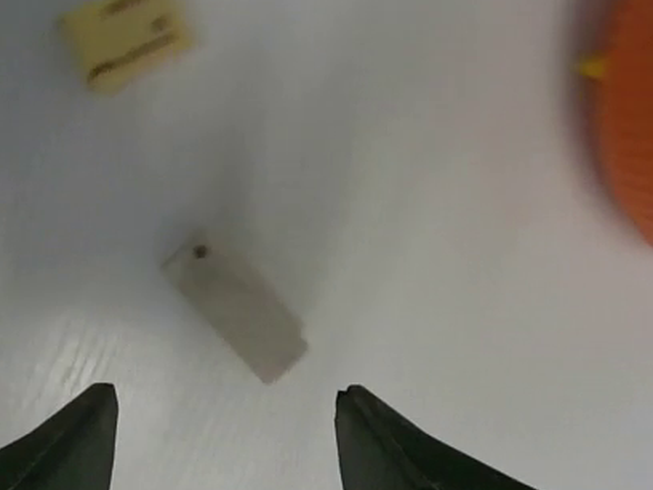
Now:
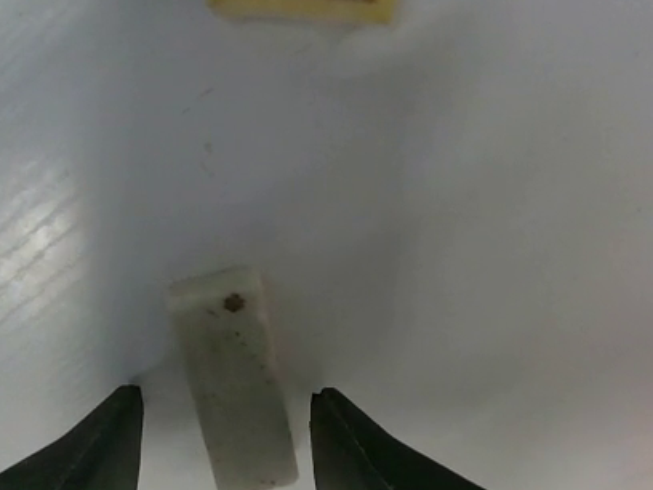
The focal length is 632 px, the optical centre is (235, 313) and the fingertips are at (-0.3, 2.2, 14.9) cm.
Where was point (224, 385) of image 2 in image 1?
[227, 305]
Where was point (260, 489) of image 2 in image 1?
[288, 365]
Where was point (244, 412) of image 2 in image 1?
[250, 316]
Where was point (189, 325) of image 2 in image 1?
[182, 281]
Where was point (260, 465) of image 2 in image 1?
[280, 348]
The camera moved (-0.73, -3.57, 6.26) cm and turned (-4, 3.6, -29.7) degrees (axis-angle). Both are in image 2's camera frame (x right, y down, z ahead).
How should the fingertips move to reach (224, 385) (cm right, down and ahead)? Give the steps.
Same point in image 1: (227, 305)
Lens distortion: small
Without the rotation = (227, 305) rotated by (4, -3.6, 29.7) degrees = (205, 250)
Parallax in y = 250 - 385 = -135 px
Pixels from centre = 250 - 313 = -63 px
Depth = (focal length * move down - pixels from centre * move ahead) / parallax = (632 * (-3.57) - (-63) * 6.26) / (-135) = (-2256.24 - (-394.38)) / (-135) = -1861.86 / (-135) = 13.8 cm
Right of the camera = (x - centre x) * depth / focal length = (224 - 235) * 13.8 / 632 = -0.2 cm
Down from the camera = (y - centre y) * depth / focal length = (385 - 313) * 13.8 / 632 = 1.6 cm
From the fingertips = (right, down, depth) - fingertips = (-0.2, 1.6, 13.8) - (-0.3, 2.2, 14.9) = (0.1, -0.6, -1.1) cm
Between the fingers? maybe
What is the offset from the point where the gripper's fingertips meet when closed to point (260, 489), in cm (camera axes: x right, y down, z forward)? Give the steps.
Same point in image 1: (288, 365)
Lens distortion: small
Without the rotation = (288, 365) rotated by (4, -3.6, 29.7) degrees = (228, 332)
Parallax in y = 332 - 489 = -157 px
Pixels from centre = 332 - 313 = 19 px
Depth = (focal length * move down - pixels from centre * move ahead) / parallax = (632 * (-3.57) - 19 * 6.26) / (-157) = (-2256.24 - 118.94) / (-157) = -2375.18 / (-157) = 15.1 cm
Right of the camera = (x - centre x) * depth / focal length = (260 - 235) * 15.1 / 632 = 0.6 cm
Down from the camera = (y - centre y) * depth / focal length = (489 - 313) * 15.1 / 632 = 4.2 cm
From the fingertips = (right, down, depth) - fingertips = (0.6, 4.2, 15.1) - (-0.3, 2.2, 14.9) = (0.9, 2.0, 0.2) cm
Between the fingers? maybe
